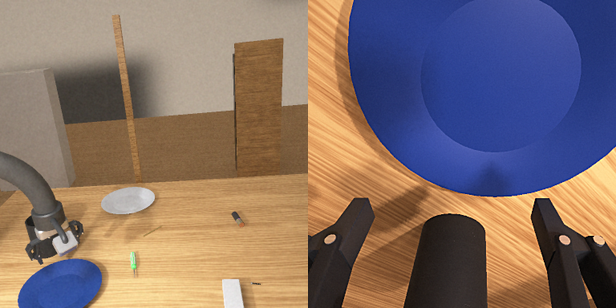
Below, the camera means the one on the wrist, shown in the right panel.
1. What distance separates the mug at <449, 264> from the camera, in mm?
About 213 millimetres.
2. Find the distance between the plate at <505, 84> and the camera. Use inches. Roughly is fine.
6 inches, roughly.
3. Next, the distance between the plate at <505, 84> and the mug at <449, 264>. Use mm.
I'd say 177 millimetres.
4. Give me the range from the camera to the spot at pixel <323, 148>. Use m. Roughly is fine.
0.21 metres, roughly.
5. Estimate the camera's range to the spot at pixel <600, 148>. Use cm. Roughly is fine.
Somewhere near 17 centimetres.
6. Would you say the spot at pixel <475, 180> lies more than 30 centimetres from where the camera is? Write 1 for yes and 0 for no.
0
